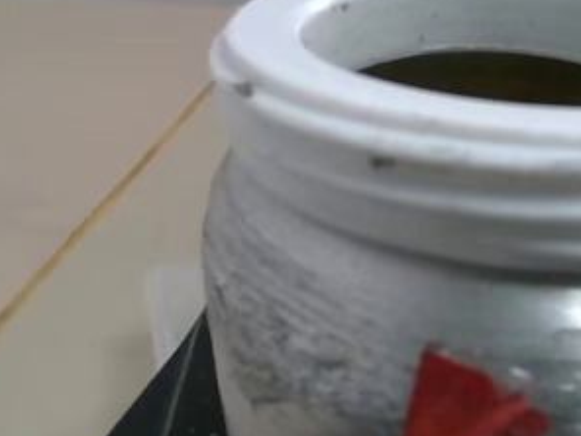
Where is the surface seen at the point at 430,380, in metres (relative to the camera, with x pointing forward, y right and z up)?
(0.055, 0.010, -0.012)

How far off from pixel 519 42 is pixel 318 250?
28 millimetres

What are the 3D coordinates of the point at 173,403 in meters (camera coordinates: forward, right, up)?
(0.069, -0.010, -0.016)

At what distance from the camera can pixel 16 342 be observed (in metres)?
0.286

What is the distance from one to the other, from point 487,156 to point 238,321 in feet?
0.073

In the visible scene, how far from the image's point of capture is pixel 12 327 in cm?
29.3

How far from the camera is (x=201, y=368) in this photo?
7.3 centimetres

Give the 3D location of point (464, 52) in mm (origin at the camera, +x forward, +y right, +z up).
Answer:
(69, 16, 15)

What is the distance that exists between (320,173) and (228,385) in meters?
0.019

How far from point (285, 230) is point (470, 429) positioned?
2.0cm

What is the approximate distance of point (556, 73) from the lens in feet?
0.225

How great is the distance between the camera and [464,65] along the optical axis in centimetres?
6.9

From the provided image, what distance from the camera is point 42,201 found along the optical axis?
1.231ft

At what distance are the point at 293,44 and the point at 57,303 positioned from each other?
0.878ft

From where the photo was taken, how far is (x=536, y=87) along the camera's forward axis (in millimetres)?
69

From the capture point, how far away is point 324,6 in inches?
2.45

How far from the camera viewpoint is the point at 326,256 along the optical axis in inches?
2.20
